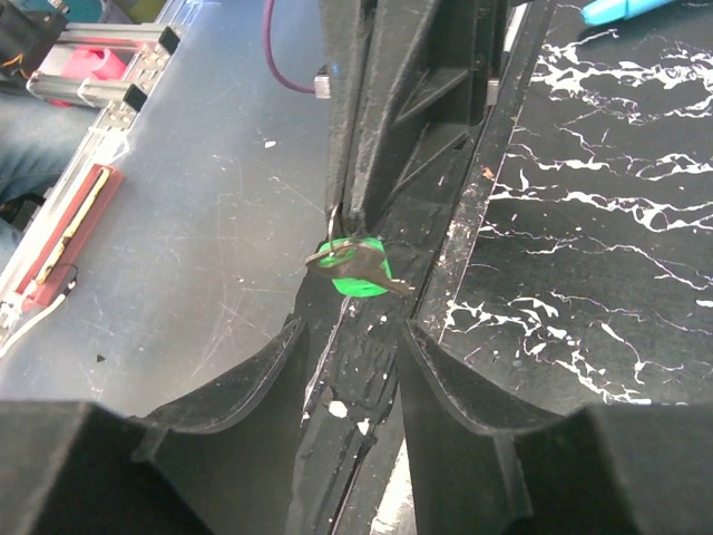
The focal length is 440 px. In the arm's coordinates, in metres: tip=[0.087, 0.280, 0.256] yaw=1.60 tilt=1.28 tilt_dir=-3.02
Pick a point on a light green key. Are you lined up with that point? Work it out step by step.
Light green key: pixel (357, 266)
Spot straight below the gripper: (445, 405)
Error right in the picture ≈ 0.006 m (measured in the arm's xy plane; from this camera angle, the point appears left of the landing spot)
Error up in the picture ≈ 0.019 m
Picture right, in the arm's axes = (cos(yaw), sin(yaw)) = (cos(1.60), sin(1.60)) = (-0.029, 1.000)
Picture up, in the arm's axes = (-sin(yaw), cos(yaw)) = (-1.000, -0.029)
Move = error right × picture right + error up × picture up = 0.006 × (-0.029, 1.000) + 0.019 × (-1.000, -0.029) = (-0.019, 0.005) m
Target = tip + move = (0.087, 0.280) + (-0.019, 0.005) = (0.068, 0.285) m
Distance to move = √((-0.019)² + 0.005²) = 0.01965 m
Lined up (within 0.02 m)? 0.01965 < 0.02, so yes
